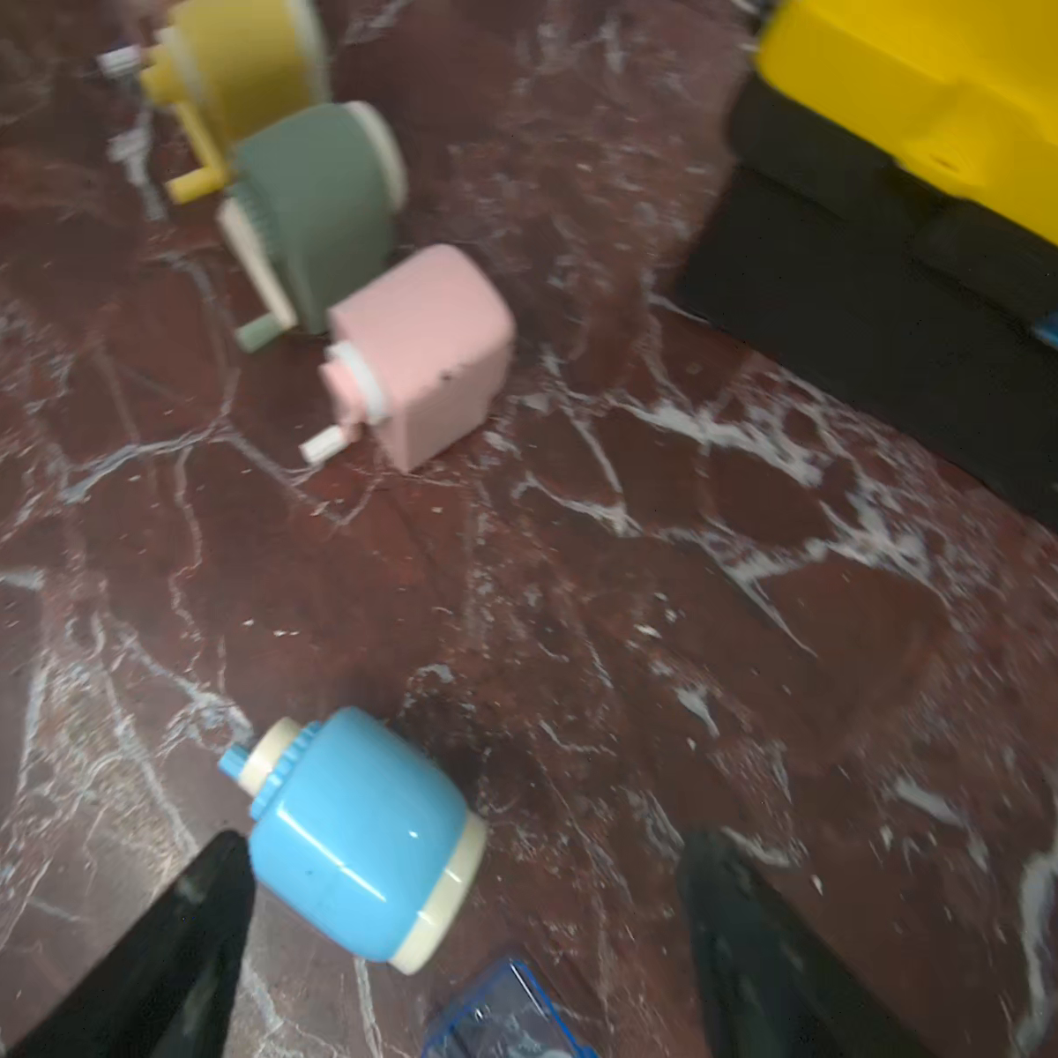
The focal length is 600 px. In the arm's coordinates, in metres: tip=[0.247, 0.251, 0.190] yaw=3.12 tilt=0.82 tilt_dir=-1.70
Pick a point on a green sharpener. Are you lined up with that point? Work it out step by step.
Green sharpener: pixel (312, 209)
Spot straight below the gripper: (430, 809)
Error right in the picture ≈ -0.057 m
Error up in the picture ≈ 0.224 m
Picture right, in the arm's axes = (cos(yaw), sin(yaw)) = (cos(3.12), sin(3.12)) = (-1.000, 0.022)
Picture up, in the arm's axes = (-sin(yaw), cos(yaw)) = (-0.022, -1.000)
Move = error right × picture right + error up × picture up = -0.057 × (-1.000, 0.022) + 0.224 × (-0.022, -1.000) = (0.052, -0.225) m
Target = tip + move = (0.247, 0.251) + (0.052, -0.225) = (0.299, 0.026) m
Distance to move = √(0.052² + (-0.225)²) = 0.231 m
Lined up (within 0.02 m)? 0.231 ≥ 0.02, so no
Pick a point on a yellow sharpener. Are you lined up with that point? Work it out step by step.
Yellow sharpener: pixel (237, 72)
Spot straight below the gripper: (430, 809)
Error right in the picture ≈ -0.101 m
Error up in the picture ≈ 0.301 m
Picture right, in the arm's axes = (cos(yaw), sin(yaw)) = (cos(3.12), sin(3.12)) = (-1.000, 0.022)
Picture up, in the arm's axes = (-sin(yaw), cos(yaw)) = (-0.022, -1.000)
Move = error right × picture right + error up × picture up = -0.101 × (-1.000, 0.022) + 0.301 × (-0.022, -1.000) = (0.094, -0.303) m
Target = tip + move = (0.247, 0.251) + (0.094, -0.303) = (0.341, -0.052) m
Distance to move = √(0.094² + (-0.303)²) = 0.317 m
Lined up (within 0.02 m)? 0.317 ≥ 0.02, so no
